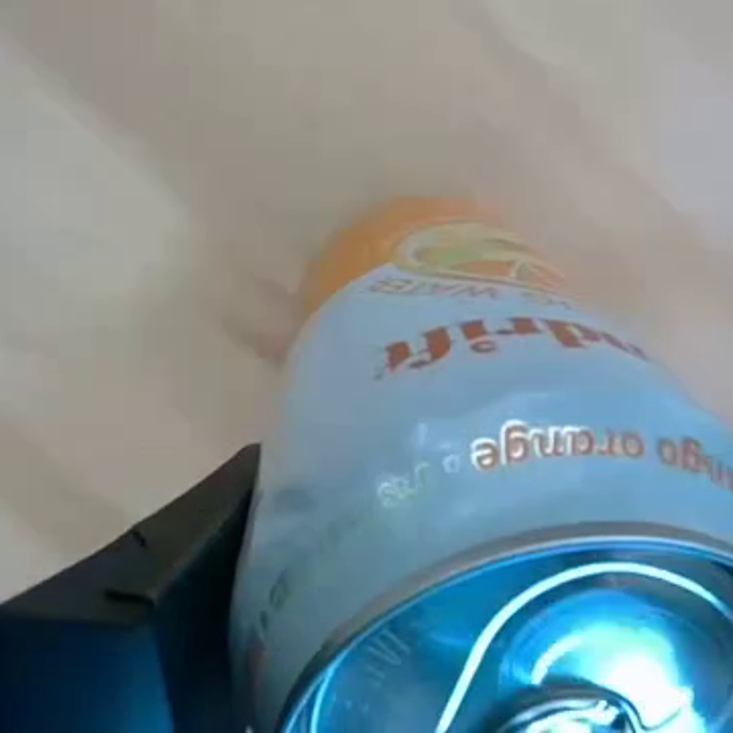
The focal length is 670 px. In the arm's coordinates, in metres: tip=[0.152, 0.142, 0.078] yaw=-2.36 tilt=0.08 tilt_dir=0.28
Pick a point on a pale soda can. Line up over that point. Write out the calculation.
Pale soda can: at (512, 469)
Going straight down, the gripper lands at: (513, 480)
Error right in the picture ≈ -0.002 m
Error up in the picture ≈ 0.023 m
Picture right, in the arm's axes = (cos(yaw), sin(yaw)) = (cos(-2.36), sin(-2.36)) = (-0.710, -0.704)
Picture up, in the arm's axes = (-sin(yaw), cos(yaw)) = (0.704, -0.710)
Move = error right * picture right + error up * picture up = -0.002 * (-0.710, -0.704) + 0.023 * (0.704, -0.710) = (0.018, -0.015) m
Target = tip + move = (0.152, 0.142) + (0.018, -0.015) = (0.170, 0.127) m
Length of the move = sqrt(0.018^2 + (-0.015)^2) = 0.023 m
Lined up before the move (within 0.02 m)? 0.023 >= 0.02, so no
